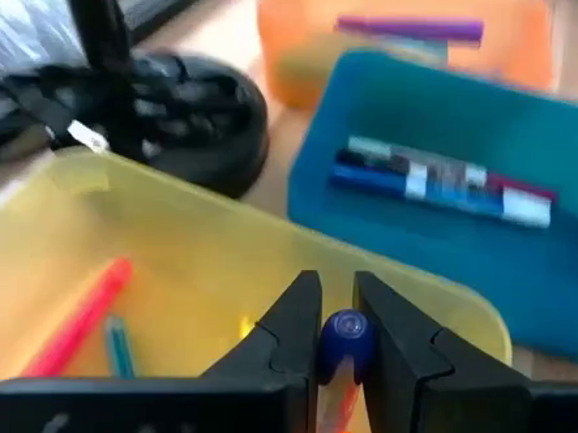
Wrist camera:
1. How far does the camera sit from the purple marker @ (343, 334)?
The range from the camera to the purple marker @ (343, 334) is 8.3 centimetres.
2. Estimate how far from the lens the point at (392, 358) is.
The camera is separated from the point at (392, 358) by 7.1 centimetres.
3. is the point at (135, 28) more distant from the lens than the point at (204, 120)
yes
